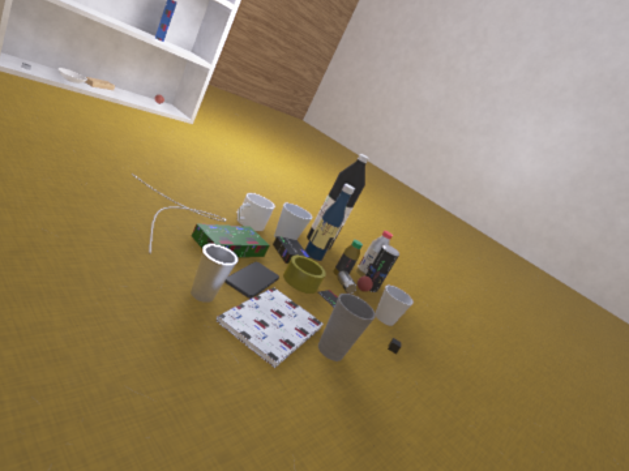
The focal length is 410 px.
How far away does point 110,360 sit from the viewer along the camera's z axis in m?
0.561

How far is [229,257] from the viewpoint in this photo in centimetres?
78.5

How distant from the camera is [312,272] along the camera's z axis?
41.11 inches

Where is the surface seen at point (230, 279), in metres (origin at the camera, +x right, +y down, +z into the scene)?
(-0.175, 0.093, 0.863)

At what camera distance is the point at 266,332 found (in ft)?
2.485

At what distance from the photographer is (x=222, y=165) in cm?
158.5

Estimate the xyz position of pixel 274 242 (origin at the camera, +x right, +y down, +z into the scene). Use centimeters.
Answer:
(-10.9, 1.8, 113.4)

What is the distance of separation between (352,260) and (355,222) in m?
0.624

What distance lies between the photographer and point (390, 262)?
1131mm

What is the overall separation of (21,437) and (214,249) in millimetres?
409

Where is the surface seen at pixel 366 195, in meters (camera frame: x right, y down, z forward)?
(0.302, -0.234, 2.373)

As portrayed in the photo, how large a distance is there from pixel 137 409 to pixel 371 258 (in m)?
0.812

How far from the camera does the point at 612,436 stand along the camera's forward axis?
106.5 centimetres

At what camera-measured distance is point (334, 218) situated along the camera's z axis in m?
1.139

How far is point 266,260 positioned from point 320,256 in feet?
0.653

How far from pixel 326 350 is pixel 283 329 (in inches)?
3.60

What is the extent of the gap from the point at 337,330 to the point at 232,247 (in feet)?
1.078

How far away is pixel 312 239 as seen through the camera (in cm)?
117.8
